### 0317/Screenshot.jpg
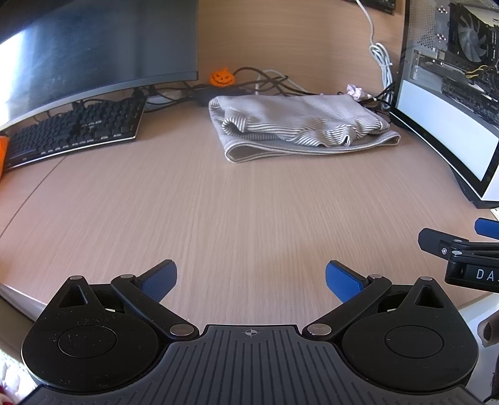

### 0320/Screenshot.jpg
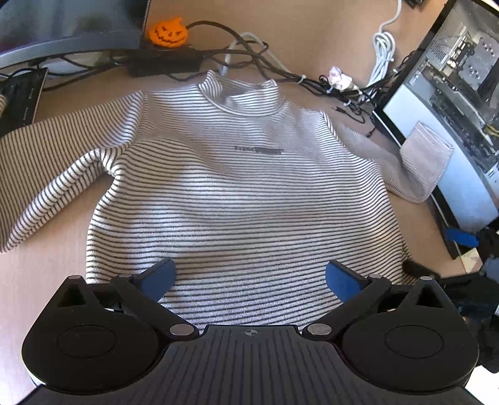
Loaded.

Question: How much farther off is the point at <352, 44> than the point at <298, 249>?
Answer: 6.9 inches.

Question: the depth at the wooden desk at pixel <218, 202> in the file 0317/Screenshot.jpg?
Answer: 10.0 inches.

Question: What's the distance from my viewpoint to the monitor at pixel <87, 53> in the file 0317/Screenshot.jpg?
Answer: 12.1 inches.

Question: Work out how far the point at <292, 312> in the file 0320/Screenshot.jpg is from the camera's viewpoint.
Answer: 6.2 inches.

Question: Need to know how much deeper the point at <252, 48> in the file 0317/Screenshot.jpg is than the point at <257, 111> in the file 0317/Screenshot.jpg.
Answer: 5.1 inches.

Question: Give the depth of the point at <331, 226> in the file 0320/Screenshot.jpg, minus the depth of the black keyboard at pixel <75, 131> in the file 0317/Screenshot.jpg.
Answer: -5.5 inches.

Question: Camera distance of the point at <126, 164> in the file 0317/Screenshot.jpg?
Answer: 12.5 inches.

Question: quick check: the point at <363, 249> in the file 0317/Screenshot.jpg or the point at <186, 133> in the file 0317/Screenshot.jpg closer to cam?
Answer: The point at <363, 249> in the file 0317/Screenshot.jpg.

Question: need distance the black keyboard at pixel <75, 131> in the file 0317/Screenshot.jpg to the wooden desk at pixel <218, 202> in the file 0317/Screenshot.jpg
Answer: 14.4 inches.

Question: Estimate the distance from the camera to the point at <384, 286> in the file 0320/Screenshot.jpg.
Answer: 3.3 inches.

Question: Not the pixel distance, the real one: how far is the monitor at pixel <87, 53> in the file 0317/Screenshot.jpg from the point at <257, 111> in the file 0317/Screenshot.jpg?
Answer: 14.9 inches.

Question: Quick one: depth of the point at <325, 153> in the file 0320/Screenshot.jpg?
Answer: 11.0 inches.

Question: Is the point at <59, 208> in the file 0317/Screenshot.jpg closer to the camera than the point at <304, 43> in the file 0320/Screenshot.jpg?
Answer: Yep.

